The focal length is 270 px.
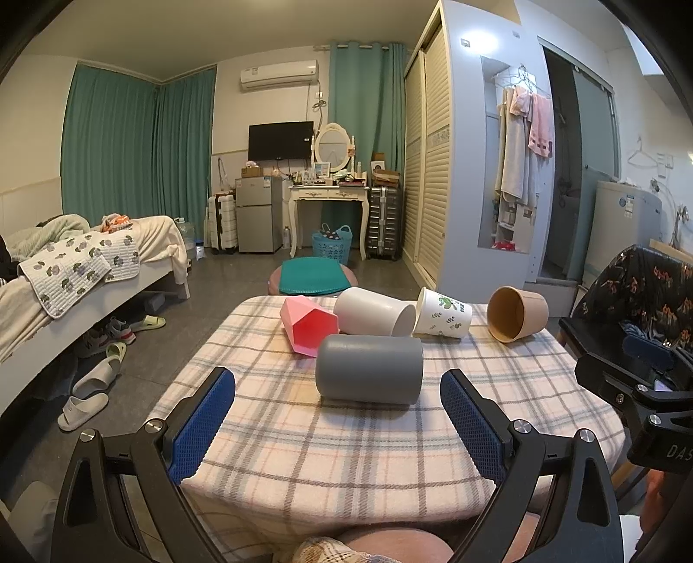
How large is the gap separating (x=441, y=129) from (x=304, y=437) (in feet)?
6.070

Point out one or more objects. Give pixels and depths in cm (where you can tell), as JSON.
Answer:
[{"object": "checked tablecloth", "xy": [347, 438], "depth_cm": 22.4}, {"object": "pink cup", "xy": [306, 325], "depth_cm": 32.3}, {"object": "tan cup", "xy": [518, 313], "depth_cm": 39.9}, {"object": "green cushion", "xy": [314, 282], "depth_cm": 70.1}, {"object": "bed", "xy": [65, 277]}, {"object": "grey cup", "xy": [369, 375], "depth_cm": 23.8}]

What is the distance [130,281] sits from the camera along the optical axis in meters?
1.064

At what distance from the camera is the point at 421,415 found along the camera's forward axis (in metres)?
0.247

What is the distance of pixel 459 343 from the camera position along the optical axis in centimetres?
36.7

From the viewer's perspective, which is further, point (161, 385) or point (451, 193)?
point (451, 193)

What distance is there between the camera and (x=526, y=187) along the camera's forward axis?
3.578 feet

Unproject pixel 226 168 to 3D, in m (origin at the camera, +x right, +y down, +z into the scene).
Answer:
(-1.289, -1.517, 2.690)

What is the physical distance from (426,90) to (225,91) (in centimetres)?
232.0

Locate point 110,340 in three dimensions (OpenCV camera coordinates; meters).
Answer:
(-1.213, 0.230, 1.035)

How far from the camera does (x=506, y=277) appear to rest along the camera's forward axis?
1.377m

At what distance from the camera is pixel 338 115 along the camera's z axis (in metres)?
2.357

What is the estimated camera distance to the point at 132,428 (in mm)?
664

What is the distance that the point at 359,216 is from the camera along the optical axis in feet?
8.551

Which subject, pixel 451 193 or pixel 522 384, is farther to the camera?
pixel 451 193

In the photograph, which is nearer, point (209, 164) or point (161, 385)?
point (161, 385)

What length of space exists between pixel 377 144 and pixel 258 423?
9.403ft

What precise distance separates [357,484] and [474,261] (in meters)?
1.452
